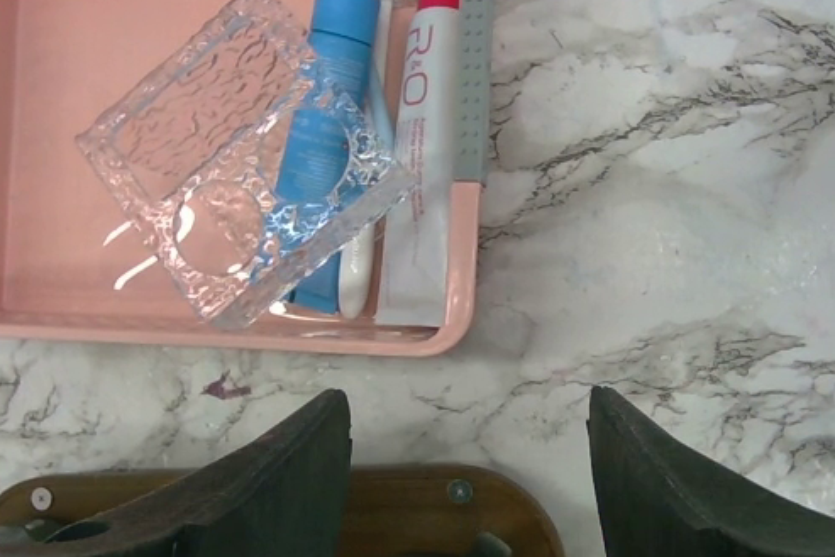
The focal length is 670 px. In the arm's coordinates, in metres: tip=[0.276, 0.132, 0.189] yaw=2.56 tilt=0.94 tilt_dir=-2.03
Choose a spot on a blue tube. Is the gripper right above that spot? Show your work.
Blue tube: at (344, 9)
Where the gripper would land: (547, 380)
Offset right in the picture: about -0.080 m
Offset up in the picture: about 0.165 m
Picture right, in the arm's axes = (cos(yaw), sin(yaw)) = (cos(2.56), sin(2.56)) = (-0.836, 0.549)
Picture up, in the arm's axes = (-sin(yaw), cos(yaw)) = (-0.549, -0.836)
Move = offset right * picture right + offset up * picture up = -0.080 * (-0.836, 0.549) + 0.165 * (-0.549, -0.836) = (-0.024, -0.182) m
New position = tip + move = (0.276, 0.132) + (-0.024, -0.182) = (0.252, -0.050) m
Length of the move = sqrt((-0.024)^2 + (-0.182)^2) = 0.184 m
Lined up (within 0.02 m)? 0.184 >= 0.02, so no
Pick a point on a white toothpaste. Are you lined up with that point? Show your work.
White toothpaste: at (415, 227)
Where the gripper would land: (547, 380)
Offset right in the picture: about -0.053 m
Offset up in the picture: about 0.069 m
Picture right, in the arm's axes = (cos(yaw), sin(yaw)) = (cos(2.56), sin(2.56)) = (-0.836, 0.549)
Picture up, in the arm's axes = (-sin(yaw), cos(yaw)) = (-0.549, -0.836)
Move = offset right * picture right + offset up * picture up = -0.053 * (-0.836, 0.549) + 0.069 * (-0.549, -0.836) = (0.006, -0.087) m
New position = tip + move = (0.276, 0.132) + (0.006, -0.087) = (0.282, 0.045) m
Length of the move = sqrt(0.006^2 + (-0.087)^2) = 0.087 m
Lined up (within 0.02 m)? 0.087 >= 0.02, so no
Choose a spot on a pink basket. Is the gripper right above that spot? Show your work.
Pink basket: at (70, 0)
Where the gripper would land: (547, 380)
Offset right in the picture: about -0.259 m
Offset up in the picture: about 0.213 m
Picture right, in the arm's axes = (cos(yaw), sin(yaw)) = (cos(2.56), sin(2.56)) = (-0.836, 0.549)
Picture up, in the arm's axes = (-sin(yaw), cos(yaw)) = (-0.549, -0.836)
Move = offset right * picture right + offset up * picture up = -0.259 * (-0.836, 0.549) + 0.213 * (-0.549, -0.836) = (0.100, -0.320) m
New position = tip + move = (0.276, 0.132) + (0.100, -0.320) = (0.376, -0.188) m
Length of the move = sqrt(0.100^2 + (-0.320)^2) = 0.335 m
Lined up (within 0.02 m)? 0.335 >= 0.02, so no
